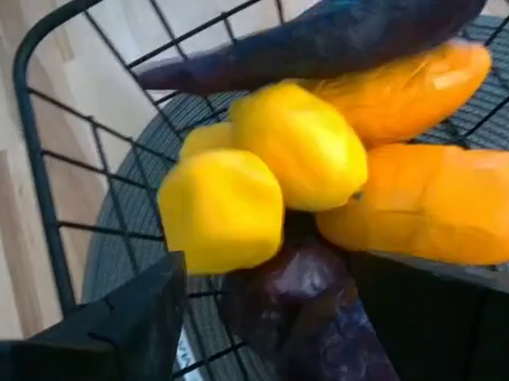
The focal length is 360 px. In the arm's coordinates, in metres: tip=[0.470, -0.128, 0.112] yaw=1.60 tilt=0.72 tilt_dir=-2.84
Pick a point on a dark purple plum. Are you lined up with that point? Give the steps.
Dark purple plum: at (294, 297)
Where the gripper would land, going straight down: (291, 283)
Gap right in the image ≈ 0.001 m
Gap up in the image ≈ -0.006 m
Image right, in the arm's axes = (cos(yaw), sin(yaw)) = (cos(1.60), sin(1.60)) = (-0.029, 1.000)
Image up, in the arm's axes = (-sin(yaw), cos(yaw)) = (-1.000, -0.029)
Move = gap right * image right + gap up * image up = 0.001 * (-0.029, 1.000) + (-0.006) * (-1.000, -0.029) = (0.006, 0.001) m
New position = tip + move = (0.470, -0.128) + (0.006, 0.001) = (0.476, -0.127) m
Distance to move = sqrt(0.006^2 + 0.001^2) = 0.006 m
Lined up (within 0.02 m)? 0.006 < 0.02, so yes
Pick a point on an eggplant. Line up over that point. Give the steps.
Eggplant: at (323, 40)
Where the gripper would land, going straight down: (291, 283)
Gap right in the image ≈ 0.021 m
Gap up in the image ≈ 0.096 m
Image right, in the arm's axes = (cos(yaw), sin(yaw)) = (cos(1.60), sin(1.60)) = (-0.029, 1.000)
Image up, in the arm's axes = (-sin(yaw), cos(yaw)) = (-1.000, -0.029)
Move = gap right * image right + gap up * image up = 0.021 * (-0.029, 1.000) + 0.096 * (-1.000, -0.029) = (-0.097, 0.018) m
New position = tip + move = (0.470, -0.128) + (-0.097, 0.018) = (0.373, -0.110) m
Distance to move = sqrt((-0.097)^2 + 0.018^2) = 0.099 m
Lined up to begin with (within 0.02 m)? 0.099 >= 0.02, so no
